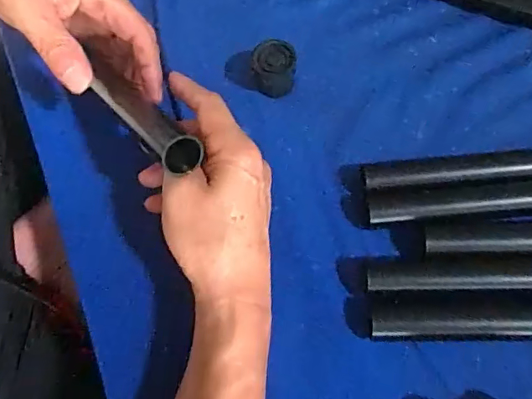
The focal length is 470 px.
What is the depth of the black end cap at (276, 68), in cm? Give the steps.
Edge pixels: (273, 39), (273, 98)
Actual size ≈ 4.8 cm
Size in the image = 98 − 39 = 59 px
Depth = focal length × actual size ÷ size in the image = 470 × 4.8 ÷ 59 = 38.2 cm
